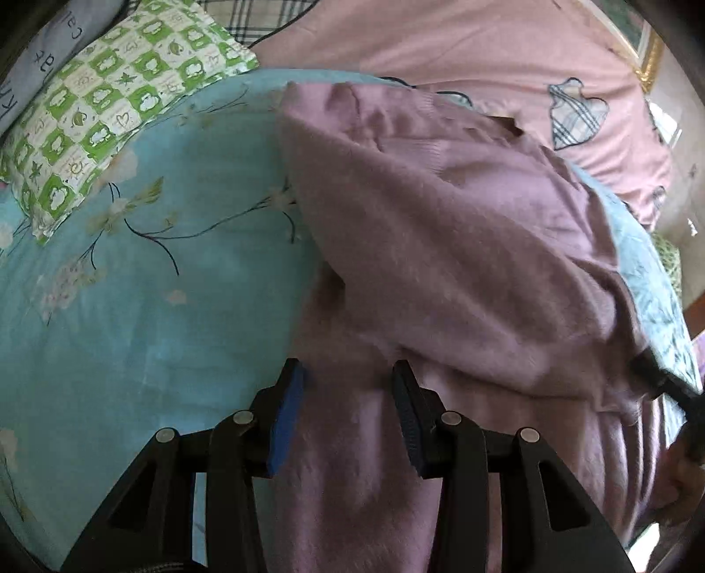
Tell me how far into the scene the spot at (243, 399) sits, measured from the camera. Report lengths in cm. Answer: 11.1 centimeters
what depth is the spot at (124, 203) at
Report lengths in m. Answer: 0.156 meters
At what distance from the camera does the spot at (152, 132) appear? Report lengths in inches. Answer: 7.4 inches
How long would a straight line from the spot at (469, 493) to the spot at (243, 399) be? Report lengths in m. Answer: 0.100 meters
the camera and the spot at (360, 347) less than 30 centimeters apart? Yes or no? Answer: yes
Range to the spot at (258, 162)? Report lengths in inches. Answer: 7.8 inches
